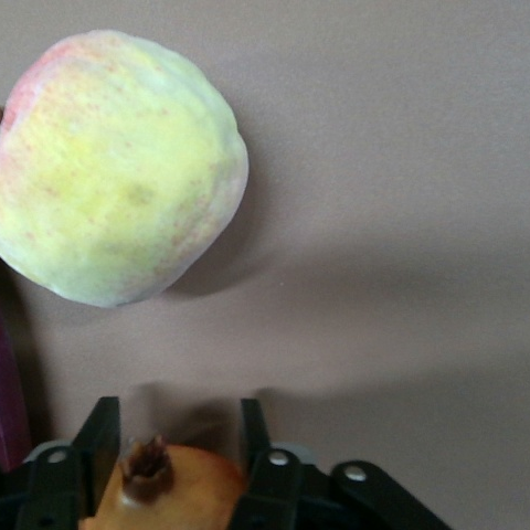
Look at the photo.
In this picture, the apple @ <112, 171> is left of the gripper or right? left
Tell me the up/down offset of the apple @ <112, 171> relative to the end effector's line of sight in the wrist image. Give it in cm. up: 8.9 centimetres
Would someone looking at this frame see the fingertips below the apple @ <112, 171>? yes
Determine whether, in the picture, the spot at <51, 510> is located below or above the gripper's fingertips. below
